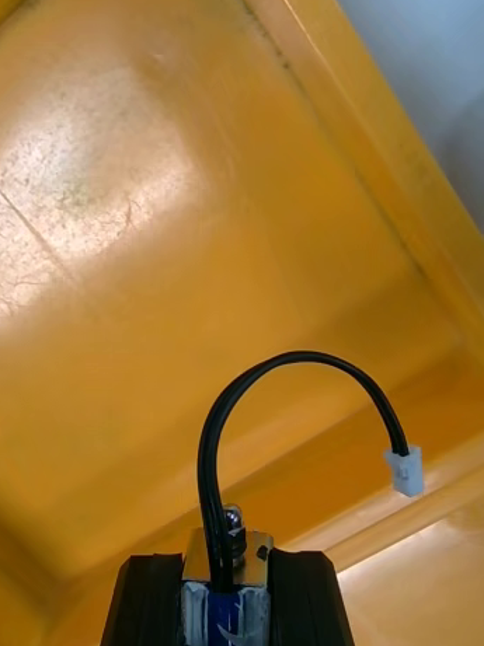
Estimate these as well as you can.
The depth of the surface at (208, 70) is 26 centimetres.
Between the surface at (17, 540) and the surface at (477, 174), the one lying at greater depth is the surface at (17, 540).
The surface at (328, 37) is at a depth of 19 centimetres.
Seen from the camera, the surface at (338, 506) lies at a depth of 27 centimetres.
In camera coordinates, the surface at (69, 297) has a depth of 30 centimetres.
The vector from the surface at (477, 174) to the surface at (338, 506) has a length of 18 centimetres.
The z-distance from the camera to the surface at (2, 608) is 32 centimetres.
